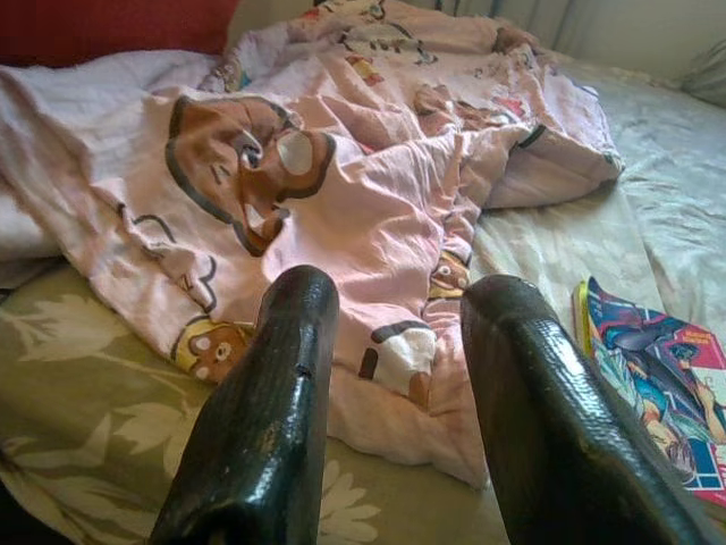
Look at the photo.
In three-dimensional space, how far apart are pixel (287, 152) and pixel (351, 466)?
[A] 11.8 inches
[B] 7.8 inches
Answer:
[A]
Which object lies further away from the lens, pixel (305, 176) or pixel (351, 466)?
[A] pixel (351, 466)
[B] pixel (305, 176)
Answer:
[B]
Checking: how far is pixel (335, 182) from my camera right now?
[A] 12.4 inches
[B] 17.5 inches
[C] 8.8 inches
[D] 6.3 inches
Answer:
[B]
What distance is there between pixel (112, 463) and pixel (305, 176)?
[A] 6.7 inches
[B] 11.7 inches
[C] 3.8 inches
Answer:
[B]
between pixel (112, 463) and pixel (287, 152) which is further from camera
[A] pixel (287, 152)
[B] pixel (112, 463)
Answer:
[A]
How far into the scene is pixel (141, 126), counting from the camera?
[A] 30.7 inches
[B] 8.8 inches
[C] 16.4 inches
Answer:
[C]
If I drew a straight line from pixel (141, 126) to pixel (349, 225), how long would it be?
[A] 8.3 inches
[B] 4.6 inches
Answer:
[A]
